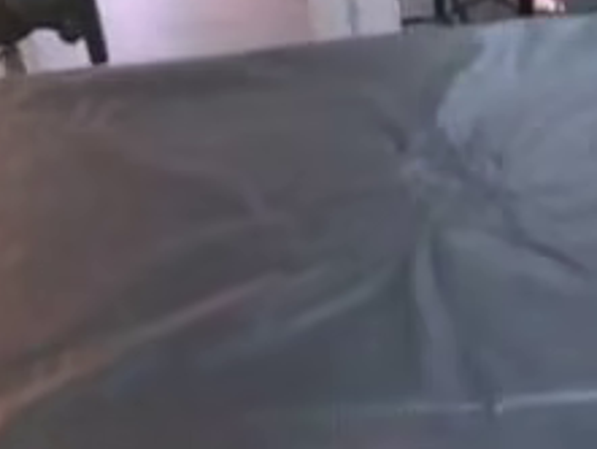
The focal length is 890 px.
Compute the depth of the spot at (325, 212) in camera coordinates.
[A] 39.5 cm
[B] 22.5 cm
[A] 39.5 cm
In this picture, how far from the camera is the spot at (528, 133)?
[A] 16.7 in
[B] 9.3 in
[A] 16.7 in
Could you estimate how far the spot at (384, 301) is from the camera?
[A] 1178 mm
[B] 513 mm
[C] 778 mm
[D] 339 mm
[D] 339 mm
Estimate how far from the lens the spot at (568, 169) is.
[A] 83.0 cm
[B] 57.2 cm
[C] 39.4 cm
[C] 39.4 cm
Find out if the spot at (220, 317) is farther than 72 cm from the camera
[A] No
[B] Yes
[A] No
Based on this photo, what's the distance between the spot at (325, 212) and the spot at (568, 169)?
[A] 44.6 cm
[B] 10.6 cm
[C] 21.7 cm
[B] 10.6 cm
